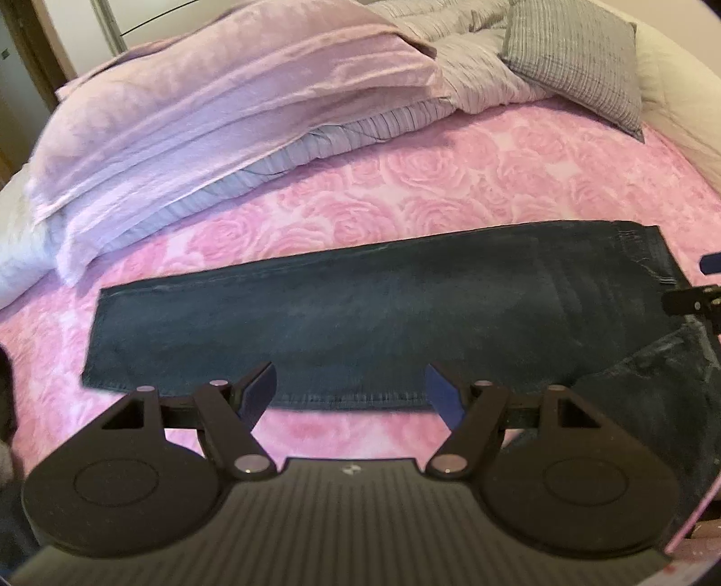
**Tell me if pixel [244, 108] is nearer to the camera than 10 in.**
no

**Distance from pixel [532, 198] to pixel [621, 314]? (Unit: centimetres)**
about 22.3 cm

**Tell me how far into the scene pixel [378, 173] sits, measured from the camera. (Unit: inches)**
about 19.8 in

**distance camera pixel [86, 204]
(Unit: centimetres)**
about 38.1 cm

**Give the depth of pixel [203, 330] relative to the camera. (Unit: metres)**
about 0.392 m

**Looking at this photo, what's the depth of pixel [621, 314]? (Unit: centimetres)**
about 34.1 cm

